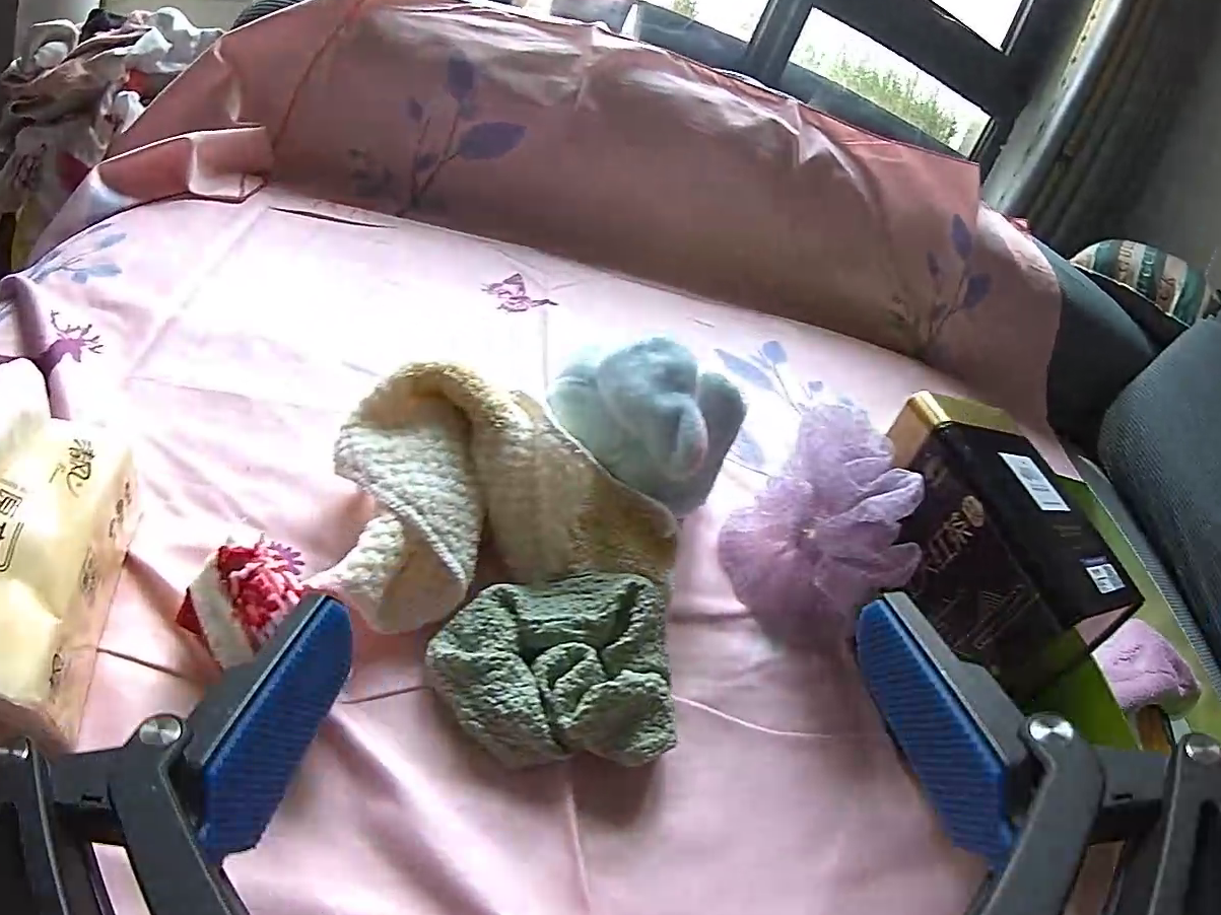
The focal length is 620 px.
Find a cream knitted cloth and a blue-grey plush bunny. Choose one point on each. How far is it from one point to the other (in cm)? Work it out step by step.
Cream knitted cloth: at (449, 452), depth ~ 26.0 cm
Blue-grey plush bunny: at (658, 421), depth ~ 27.3 cm
Offset across the image ~ 9.1 cm
Depth offset = 27.3 - 26.0 = 1.3 cm
Distance = sqrt(offset across the image**2 + depth offset**2) = sqrt(9.1**2 + 1.3**2) = 9.2 cm
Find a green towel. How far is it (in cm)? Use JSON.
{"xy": [550, 673], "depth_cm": 21.9}
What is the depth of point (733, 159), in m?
0.59
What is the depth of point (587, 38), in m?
0.55
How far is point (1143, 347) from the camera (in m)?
0.80
